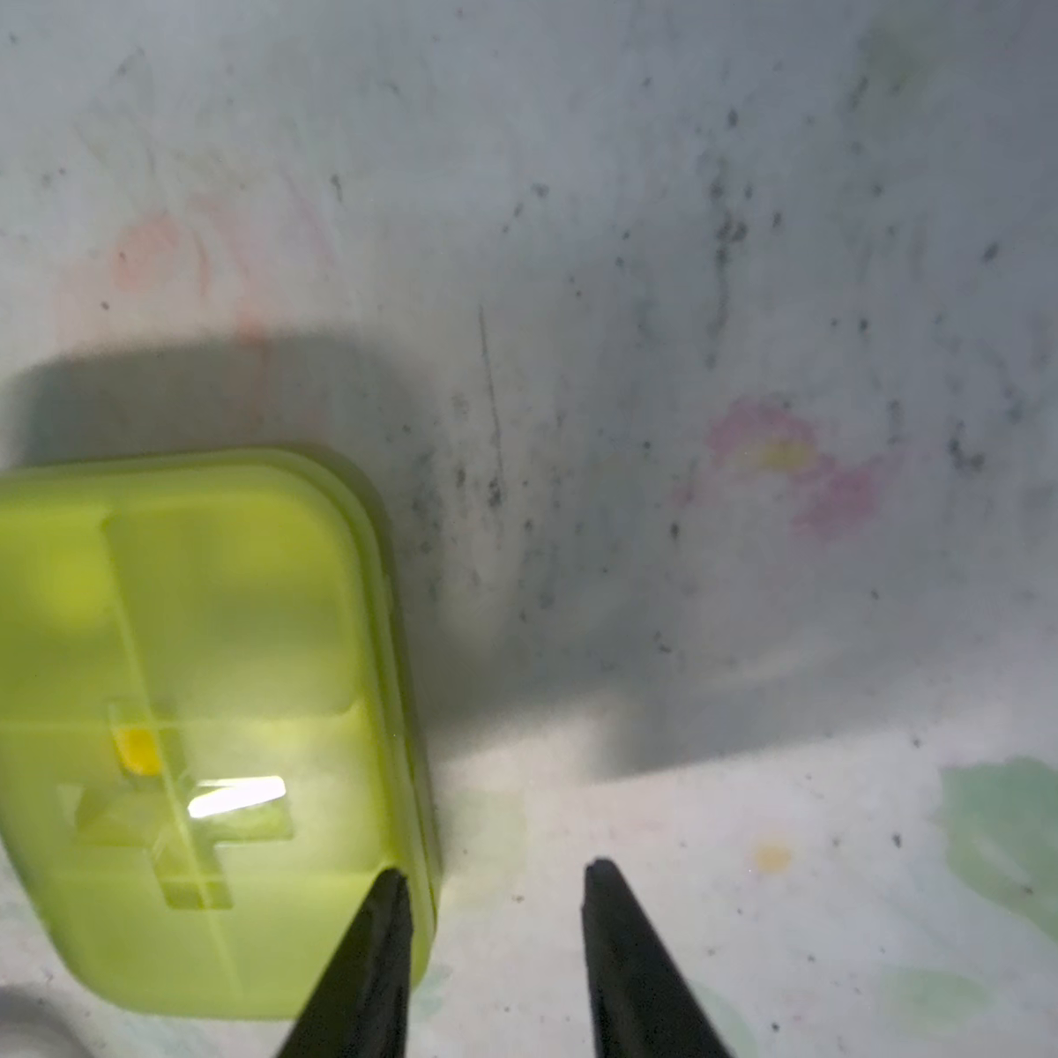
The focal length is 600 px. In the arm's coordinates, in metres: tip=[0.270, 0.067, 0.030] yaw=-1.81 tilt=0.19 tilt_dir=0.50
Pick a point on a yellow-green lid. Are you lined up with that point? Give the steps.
Yellow-green lid: pixel (150, 607)
Going straight down, the gripper lands at: (500, 791)
Error right in the image ≈ -0.050 m
Error up in the image ≈ 0.042 m
Image right, in the arm's axes = (cos(yaw), sin(yaw)) = (cos(-1.81), sin(-1.81)) = (-0.237, -0.972)
Image up, in the arm's axes = (-sin(yaw), cos(yaw)) = (0.972, -0.237)
Move = error right · image right + error up · image up = -0.050 · (-0.237, -0.972) + 0.042 · (0.972, -0.237) = (0.053, 0.039) m
Goal = tip + move = (0.270, 0.067) + (0.053, 0.039) = (0.323, 0.106) m
Length of the move = √(0.053² + 0.039²) = 0.066 m
Lined up (within 0.02 m)? 0.066 ≥ 0.02, so no
